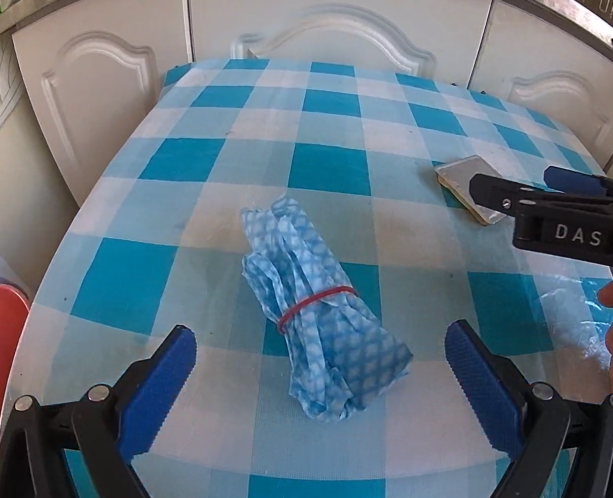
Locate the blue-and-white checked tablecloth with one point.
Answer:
(329,172)

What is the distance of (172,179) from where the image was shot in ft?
0.671

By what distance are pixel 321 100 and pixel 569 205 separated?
253 mm

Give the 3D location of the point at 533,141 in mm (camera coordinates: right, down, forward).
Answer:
(286, -134, 298)

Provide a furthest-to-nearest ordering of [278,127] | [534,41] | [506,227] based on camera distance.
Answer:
1. [534,41]
2. [278,127]
3. [506,227]

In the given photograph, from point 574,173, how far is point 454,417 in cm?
19.7

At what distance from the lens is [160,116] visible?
26.1 cm

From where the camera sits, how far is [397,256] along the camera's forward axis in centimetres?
17.6

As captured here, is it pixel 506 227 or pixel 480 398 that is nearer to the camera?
pixel 480 398

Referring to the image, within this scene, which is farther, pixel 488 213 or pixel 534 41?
pixel 534 41

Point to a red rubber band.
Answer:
(314, 299)

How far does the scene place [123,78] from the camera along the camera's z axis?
38.4 cm

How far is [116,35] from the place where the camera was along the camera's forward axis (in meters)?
0.323

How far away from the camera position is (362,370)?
0.105 metres

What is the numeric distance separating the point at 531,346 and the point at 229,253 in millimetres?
185

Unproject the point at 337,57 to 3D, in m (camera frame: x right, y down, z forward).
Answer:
(0.041, -0.261, 0.364)

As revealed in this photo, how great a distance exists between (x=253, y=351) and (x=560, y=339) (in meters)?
0.185

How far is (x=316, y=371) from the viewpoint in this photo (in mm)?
100

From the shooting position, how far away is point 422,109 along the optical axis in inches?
11.77
